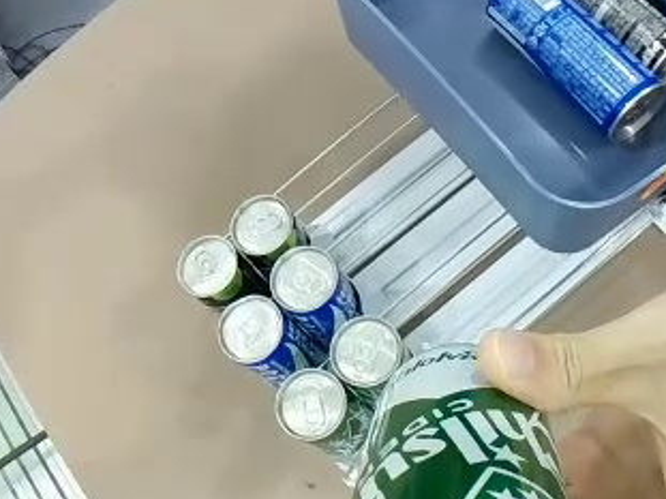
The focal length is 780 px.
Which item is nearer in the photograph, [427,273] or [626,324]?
[626,324]

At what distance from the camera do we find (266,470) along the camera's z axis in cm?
67.2

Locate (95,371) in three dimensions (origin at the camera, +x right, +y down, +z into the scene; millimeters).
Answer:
(-242, 117, 750)

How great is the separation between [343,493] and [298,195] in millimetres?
291

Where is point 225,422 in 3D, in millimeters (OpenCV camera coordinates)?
(-101, 158, 698)

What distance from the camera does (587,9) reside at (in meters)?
0.483

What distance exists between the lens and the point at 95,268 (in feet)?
2.601

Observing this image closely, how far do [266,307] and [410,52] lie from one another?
21.9cm

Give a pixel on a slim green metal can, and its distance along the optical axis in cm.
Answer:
[455,463], 13.3 cm

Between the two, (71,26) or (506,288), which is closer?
(506,288)

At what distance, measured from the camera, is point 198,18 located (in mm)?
884

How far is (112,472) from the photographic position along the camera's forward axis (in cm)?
70.8

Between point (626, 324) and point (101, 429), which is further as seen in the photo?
point (101, 429)

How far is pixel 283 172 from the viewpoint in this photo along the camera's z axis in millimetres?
776

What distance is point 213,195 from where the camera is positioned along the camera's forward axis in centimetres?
78.7

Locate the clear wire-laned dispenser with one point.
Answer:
(446, 251)

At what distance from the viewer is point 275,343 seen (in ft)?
1.831

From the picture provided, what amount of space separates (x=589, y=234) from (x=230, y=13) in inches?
22.60

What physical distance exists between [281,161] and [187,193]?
10.4 centimetres
